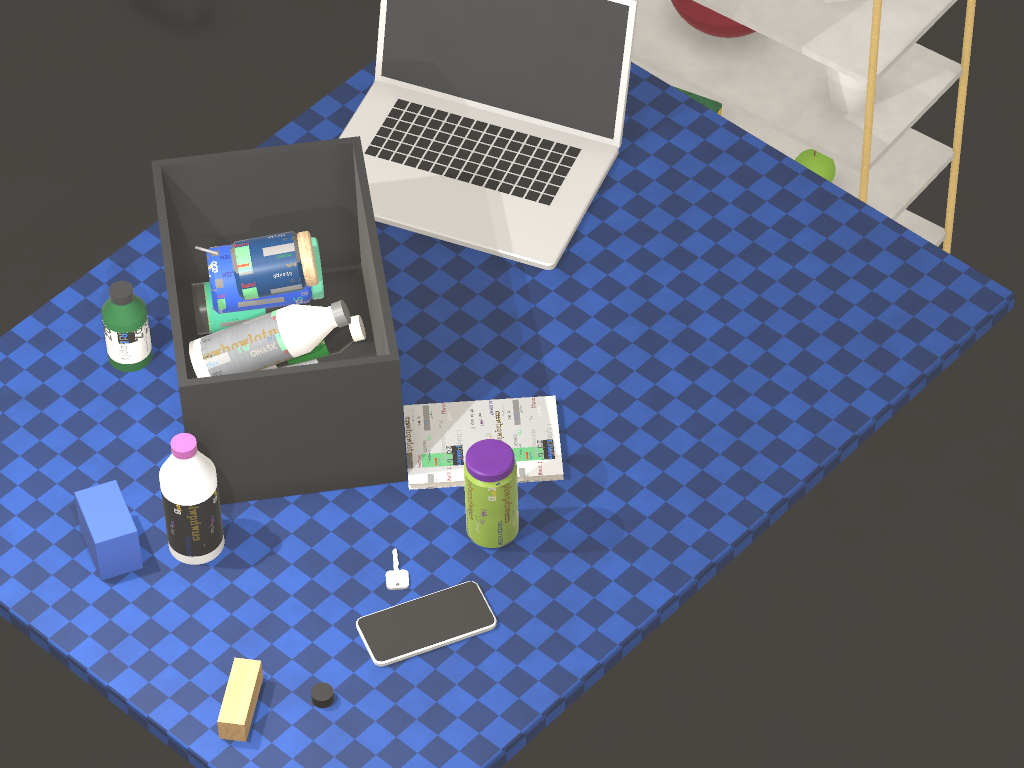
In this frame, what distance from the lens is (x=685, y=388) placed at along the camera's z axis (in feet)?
14.950

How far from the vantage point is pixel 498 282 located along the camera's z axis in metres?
4.684

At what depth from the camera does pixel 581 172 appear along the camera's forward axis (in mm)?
4796

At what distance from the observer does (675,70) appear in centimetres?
522.7

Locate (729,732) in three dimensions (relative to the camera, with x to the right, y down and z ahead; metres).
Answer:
(0.302, 0.483, 5.084)

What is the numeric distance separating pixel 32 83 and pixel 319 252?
1.446m

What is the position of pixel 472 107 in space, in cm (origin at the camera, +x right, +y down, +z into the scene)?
(-5.3, -36.8, 488.2)

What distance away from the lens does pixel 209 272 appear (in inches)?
177.71

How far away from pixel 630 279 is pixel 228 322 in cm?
51.7

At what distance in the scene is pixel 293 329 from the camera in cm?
432.4

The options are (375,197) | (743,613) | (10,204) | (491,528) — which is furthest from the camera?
(10,204)

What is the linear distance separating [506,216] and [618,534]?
0.542 meters

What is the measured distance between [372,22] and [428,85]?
1.196 meters

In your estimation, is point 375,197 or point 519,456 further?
point 375,197

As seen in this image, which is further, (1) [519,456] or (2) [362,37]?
(2) [362,37]

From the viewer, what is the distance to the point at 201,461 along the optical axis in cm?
428.8

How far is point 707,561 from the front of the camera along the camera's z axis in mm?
4372
